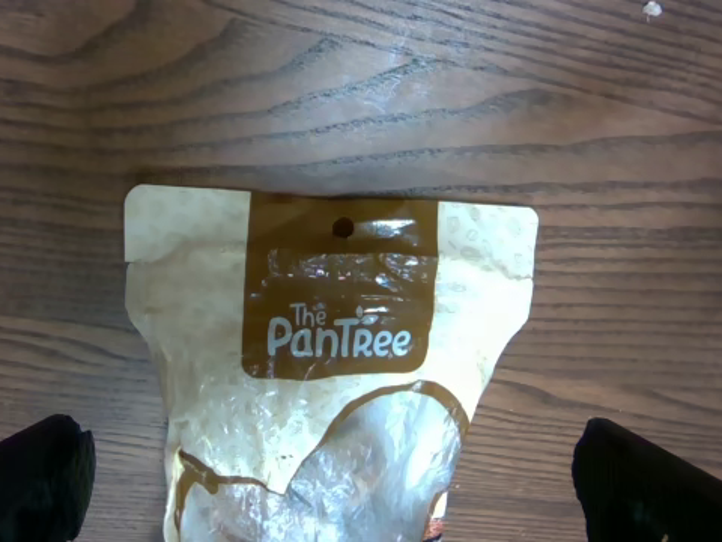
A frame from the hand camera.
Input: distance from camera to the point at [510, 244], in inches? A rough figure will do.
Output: 8 inches
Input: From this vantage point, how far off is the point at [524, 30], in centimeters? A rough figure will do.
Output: 18 centimeters
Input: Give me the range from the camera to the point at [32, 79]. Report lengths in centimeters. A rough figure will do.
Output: 15 centimeters
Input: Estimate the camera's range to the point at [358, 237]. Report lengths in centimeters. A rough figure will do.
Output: 18 centimeters
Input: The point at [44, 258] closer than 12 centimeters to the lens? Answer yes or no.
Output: no
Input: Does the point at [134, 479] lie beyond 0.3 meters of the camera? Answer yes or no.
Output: no
